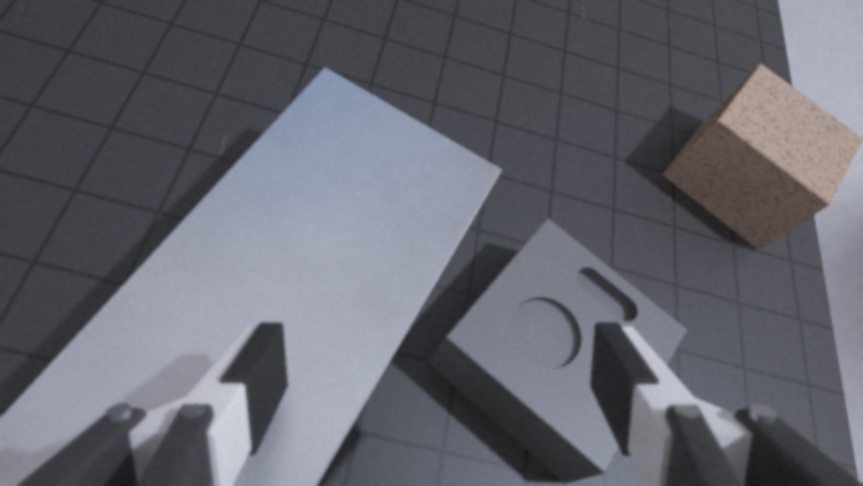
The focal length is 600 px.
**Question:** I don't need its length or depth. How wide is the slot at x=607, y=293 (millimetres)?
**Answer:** 13 millimeters

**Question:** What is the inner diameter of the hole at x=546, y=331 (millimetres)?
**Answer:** 32 millimeters

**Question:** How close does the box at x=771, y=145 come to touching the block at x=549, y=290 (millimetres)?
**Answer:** 107 millimeters

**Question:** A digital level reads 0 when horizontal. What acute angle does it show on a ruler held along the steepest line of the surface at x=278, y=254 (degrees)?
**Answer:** 0 deg

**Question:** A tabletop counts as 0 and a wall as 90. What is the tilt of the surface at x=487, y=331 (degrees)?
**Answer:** 0 deg

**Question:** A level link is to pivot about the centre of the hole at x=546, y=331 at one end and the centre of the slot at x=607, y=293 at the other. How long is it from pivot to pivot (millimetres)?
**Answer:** 37 millimeters

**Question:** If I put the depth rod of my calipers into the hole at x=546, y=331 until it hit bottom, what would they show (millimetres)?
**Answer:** 4 millimeters

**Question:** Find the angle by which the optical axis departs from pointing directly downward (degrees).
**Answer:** 30 deg

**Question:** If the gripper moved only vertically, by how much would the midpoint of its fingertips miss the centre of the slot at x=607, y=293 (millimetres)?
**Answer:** 110 millimeters

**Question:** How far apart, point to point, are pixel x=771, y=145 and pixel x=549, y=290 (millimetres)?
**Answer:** 155 millimeters

